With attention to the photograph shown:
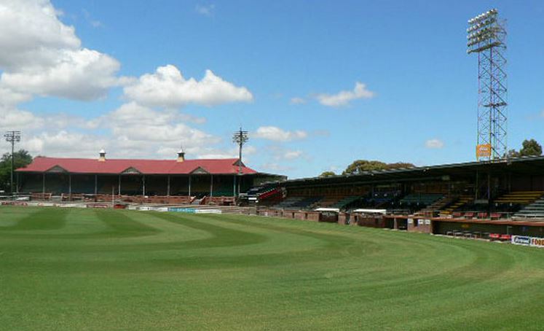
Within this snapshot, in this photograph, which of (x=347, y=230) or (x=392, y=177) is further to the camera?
(x=392, y=177)

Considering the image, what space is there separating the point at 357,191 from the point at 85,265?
52871 millimetres

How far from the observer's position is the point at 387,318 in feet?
37.1

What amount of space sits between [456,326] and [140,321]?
676cm

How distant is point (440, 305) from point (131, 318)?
7.58 m

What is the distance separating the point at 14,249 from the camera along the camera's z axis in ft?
68.8

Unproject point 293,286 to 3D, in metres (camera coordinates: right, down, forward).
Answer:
(0.62, 3.57, 14.80)

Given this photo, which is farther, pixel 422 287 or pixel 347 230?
pixel 347 230

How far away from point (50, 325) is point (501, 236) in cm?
3134

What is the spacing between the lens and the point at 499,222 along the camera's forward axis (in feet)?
115

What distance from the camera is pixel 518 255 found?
24578 millimetres

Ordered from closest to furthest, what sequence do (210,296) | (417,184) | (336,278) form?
(210,296)
(336,278)
(417,184)

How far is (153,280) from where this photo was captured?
49.9 feet

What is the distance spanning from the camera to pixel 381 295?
45.0 ft

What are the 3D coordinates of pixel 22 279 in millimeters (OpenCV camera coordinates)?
(-7187, 3289, 14523)

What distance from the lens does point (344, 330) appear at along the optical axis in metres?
10.3

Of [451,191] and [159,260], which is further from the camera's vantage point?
[451,191]

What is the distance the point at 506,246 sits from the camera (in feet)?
96.6

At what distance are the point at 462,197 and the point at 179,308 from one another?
135 feet

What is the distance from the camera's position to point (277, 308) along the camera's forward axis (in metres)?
12.1

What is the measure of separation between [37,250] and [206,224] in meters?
22.4

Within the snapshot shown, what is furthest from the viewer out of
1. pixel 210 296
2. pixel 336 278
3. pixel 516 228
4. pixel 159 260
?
pixel 516 228

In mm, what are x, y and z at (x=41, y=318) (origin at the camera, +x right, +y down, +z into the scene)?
(-4804, 3185, 10508)
